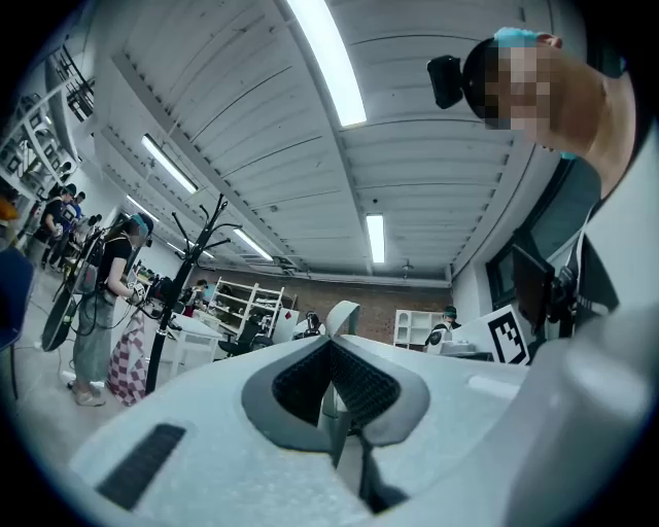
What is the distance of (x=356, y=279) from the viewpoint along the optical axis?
3.710m

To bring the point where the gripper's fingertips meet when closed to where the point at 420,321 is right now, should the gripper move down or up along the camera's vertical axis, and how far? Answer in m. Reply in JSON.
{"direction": "down", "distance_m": 1.257}

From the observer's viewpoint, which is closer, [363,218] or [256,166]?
[256,166]

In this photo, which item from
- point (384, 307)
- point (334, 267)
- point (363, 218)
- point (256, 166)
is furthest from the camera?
point (334, 267)

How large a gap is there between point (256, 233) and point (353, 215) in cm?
210.8

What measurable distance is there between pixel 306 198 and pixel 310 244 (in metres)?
1.301

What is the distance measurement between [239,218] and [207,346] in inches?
88.81

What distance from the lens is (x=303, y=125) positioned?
128.3 cm

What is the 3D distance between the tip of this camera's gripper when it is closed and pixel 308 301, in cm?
425.9

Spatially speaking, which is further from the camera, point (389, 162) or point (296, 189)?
point (296, 189)

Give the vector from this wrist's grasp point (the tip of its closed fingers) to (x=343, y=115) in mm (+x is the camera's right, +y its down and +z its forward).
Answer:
(89, -1085, 771)

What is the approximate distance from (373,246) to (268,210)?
1.929 meters

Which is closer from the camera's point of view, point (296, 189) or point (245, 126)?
point (245, 126)

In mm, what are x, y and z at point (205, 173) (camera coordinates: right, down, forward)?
(-1873, -1295, 1797)

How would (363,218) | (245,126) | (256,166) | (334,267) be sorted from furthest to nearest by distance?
(334,267) → (363,218) → (256,166) → (245,126)

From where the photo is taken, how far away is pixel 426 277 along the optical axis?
10.969 ft

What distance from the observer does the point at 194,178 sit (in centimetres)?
207.6

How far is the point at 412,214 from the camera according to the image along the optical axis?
6.682ft

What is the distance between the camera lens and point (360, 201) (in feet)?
6.765

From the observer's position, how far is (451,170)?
4.313 feet

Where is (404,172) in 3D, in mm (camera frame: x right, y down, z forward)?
(839, -985, 1533)

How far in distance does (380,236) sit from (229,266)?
5.728 meters

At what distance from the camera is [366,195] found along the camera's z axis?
1.949 meters

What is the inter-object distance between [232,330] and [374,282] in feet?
13.659

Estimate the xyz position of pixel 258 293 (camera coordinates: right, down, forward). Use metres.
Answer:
(-2.130, 1.043, 4.381)

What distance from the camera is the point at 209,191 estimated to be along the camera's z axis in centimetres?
235.7

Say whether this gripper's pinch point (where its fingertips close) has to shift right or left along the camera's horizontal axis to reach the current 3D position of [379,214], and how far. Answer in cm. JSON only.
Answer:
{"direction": "right", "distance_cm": 57.3}
